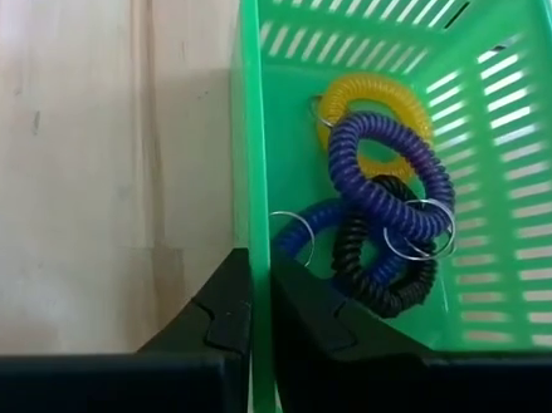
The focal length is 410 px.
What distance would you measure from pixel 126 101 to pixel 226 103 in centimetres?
4.0

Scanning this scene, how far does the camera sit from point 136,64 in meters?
0.155

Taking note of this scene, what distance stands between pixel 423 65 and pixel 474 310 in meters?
0.104

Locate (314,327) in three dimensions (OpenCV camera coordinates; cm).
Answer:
(0.6, 1.9, 6.7)

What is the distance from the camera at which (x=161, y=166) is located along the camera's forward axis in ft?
0.487

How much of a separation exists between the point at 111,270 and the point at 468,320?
0.138m

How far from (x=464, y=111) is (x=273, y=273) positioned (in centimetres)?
12.6

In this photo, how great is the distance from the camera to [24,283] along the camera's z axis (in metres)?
0.123

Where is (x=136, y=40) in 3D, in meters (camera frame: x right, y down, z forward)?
(-0.056, -0.067, 0.158)

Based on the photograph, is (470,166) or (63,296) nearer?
(63,296)

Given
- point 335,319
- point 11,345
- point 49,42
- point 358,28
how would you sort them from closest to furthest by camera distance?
point 335,319, point 11,345, point 49,42, point 358,28

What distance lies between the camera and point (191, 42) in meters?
0.166

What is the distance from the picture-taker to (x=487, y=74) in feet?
0.548

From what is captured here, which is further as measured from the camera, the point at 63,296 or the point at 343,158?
the point at 343,158

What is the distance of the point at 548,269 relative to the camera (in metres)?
0.148

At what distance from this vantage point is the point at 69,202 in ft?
0.438

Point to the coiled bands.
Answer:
[379, 211]

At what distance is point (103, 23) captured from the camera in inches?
6.08
